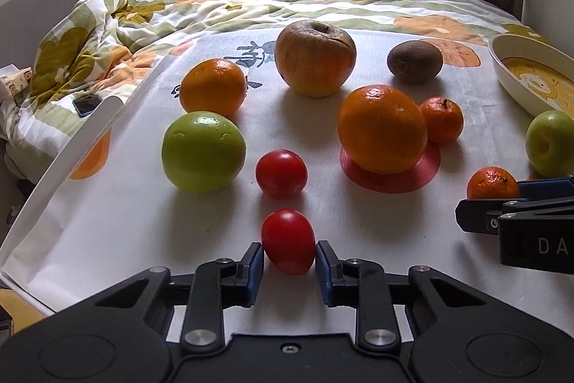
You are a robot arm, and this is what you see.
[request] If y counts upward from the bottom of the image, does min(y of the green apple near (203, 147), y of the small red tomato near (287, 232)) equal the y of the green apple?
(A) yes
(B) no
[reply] (B)
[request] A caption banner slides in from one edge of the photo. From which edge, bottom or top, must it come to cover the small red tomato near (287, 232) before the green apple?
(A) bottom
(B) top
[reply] (A)
